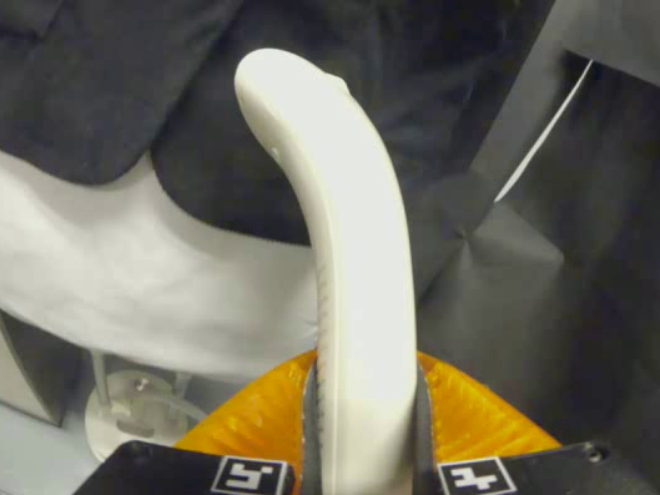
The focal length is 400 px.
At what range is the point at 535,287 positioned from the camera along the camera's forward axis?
76.5 centimetres

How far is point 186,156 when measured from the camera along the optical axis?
0.751ft

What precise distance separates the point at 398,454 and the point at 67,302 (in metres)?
0.263

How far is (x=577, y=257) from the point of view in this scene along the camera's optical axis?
677mm

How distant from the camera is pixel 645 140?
20.60 inches

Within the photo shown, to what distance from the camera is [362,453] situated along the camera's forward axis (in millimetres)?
99

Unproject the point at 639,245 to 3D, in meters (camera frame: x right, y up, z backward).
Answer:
(0.522, -0.016, -0.538)

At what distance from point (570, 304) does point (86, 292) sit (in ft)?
2.526

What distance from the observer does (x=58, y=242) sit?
231 millimetres

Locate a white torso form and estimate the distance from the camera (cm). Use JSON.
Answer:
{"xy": [114, 266], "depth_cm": 25.2}

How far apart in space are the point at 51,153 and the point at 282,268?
187mm

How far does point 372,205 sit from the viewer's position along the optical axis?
0.127 m

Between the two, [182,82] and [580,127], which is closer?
[182,82]

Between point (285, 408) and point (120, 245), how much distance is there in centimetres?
19.8

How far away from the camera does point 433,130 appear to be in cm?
24.7

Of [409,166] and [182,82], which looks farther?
[409,166]

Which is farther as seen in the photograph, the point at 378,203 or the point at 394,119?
the point at 394,119

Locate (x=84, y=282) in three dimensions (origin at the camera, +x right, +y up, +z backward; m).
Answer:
(-0.177, -0.035, -0.249)

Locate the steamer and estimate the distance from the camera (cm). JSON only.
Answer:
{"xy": [344, 240], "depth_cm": 12.4}
